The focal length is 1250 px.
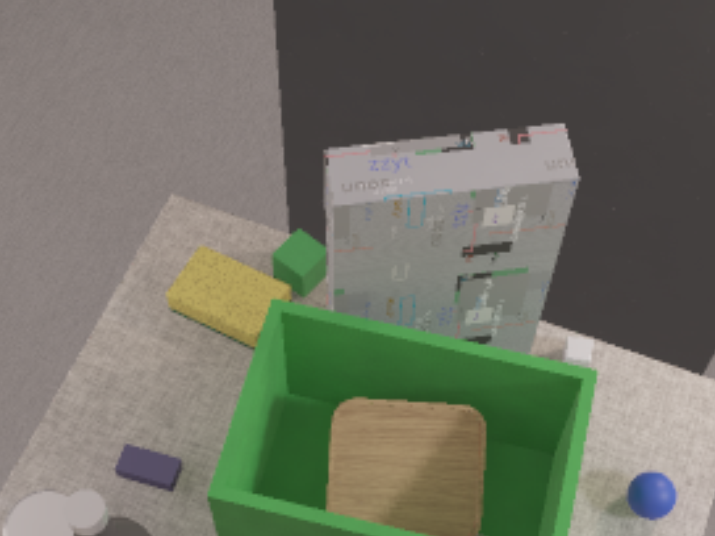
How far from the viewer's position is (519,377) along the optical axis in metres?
1.126

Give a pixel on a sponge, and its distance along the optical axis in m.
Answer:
[224,295], 1.302 m

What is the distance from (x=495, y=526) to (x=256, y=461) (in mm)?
242

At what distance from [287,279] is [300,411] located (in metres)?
0.150

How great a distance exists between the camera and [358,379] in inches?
47.59

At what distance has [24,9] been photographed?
2.739 m

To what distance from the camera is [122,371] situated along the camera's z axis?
4.227 ft

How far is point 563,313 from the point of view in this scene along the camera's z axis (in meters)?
1.883

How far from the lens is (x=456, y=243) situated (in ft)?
3.558

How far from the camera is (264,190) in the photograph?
2493mm

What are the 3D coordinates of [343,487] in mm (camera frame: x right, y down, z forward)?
(-13, 201, 1136)

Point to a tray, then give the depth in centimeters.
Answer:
(408, 466), 114.4 centimeters

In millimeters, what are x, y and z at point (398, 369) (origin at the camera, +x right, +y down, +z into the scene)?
(38, 95, 1170)

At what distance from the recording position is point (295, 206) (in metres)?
1.928
